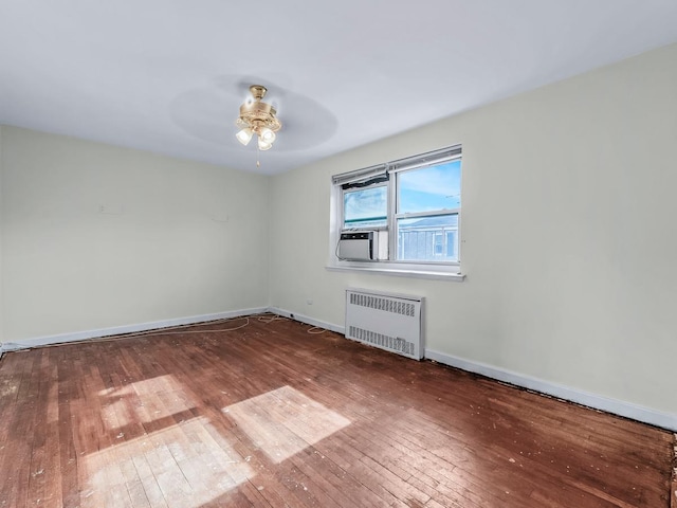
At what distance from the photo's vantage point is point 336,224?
4.27m

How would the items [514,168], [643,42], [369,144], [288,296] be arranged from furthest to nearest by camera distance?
[288,296]
[369,144]
[514,168]
[643,42]

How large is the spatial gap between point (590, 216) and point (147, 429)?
331cm

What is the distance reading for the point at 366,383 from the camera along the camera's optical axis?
257cm

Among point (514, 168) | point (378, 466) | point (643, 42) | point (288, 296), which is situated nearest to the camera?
point (378, 466)

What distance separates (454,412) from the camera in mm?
2115

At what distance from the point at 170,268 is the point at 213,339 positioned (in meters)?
1.29

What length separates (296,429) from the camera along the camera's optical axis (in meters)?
1.92

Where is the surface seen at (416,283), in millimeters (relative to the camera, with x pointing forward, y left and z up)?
(3230, -826, -309)

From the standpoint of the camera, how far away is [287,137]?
11.2ft

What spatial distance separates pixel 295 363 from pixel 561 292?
7.75ft

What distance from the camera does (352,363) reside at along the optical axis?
3.02 meters

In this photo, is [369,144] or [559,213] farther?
[369,144]

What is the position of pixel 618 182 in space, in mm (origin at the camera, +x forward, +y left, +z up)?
(2068, -1904, 486)

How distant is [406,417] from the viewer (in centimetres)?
205

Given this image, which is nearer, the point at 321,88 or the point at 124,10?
the point at 124,10

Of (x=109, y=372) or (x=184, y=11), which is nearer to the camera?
(x=184, y=11)

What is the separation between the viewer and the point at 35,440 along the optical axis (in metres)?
1.77

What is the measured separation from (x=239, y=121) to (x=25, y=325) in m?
3.32

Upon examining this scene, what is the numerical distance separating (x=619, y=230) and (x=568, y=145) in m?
0.71

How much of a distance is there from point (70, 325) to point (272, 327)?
2345mm

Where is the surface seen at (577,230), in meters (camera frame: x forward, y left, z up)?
(2.23, -1.75, 0.17)

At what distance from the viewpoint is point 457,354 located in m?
2.89
